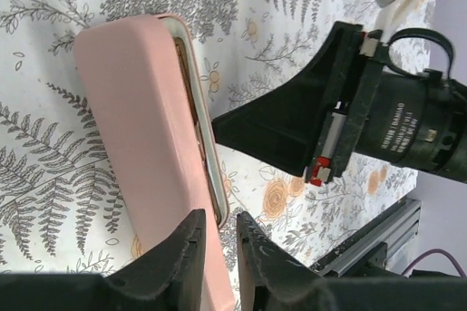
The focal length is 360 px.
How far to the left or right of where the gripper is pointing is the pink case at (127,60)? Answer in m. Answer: left 0.040 m
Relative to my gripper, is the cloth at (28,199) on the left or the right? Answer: left
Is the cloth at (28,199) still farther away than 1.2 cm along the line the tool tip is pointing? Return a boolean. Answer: true
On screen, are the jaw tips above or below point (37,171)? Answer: below
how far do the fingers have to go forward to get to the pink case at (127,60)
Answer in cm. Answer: 5.3 cm
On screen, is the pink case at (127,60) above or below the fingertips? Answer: above
